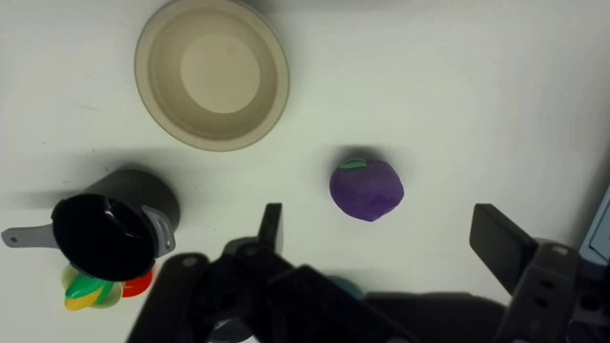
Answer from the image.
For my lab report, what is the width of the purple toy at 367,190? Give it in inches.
3.1 in
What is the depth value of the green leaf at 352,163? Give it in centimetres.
39.8 cm
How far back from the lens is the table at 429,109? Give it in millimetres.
405 mm
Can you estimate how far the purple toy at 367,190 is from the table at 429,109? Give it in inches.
4.9 in
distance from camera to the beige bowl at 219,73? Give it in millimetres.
387 mm
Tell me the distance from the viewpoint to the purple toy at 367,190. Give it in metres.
0.377 m
